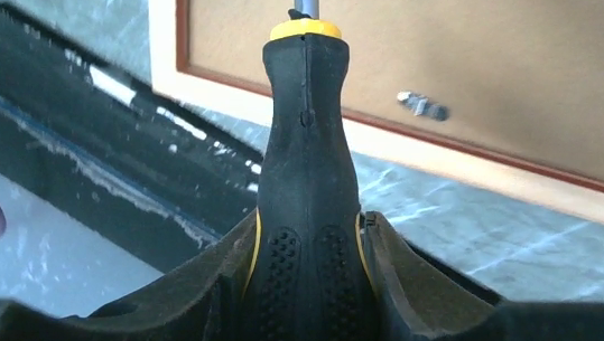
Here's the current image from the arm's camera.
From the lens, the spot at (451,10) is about 19.4 centimetres away.
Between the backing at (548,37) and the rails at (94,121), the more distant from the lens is the rails.
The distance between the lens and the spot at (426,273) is 9.2 centimetres.
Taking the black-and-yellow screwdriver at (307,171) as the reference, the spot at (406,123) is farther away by 12.5 centimetres.
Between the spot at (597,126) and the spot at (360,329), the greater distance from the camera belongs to the spot at (597,126).
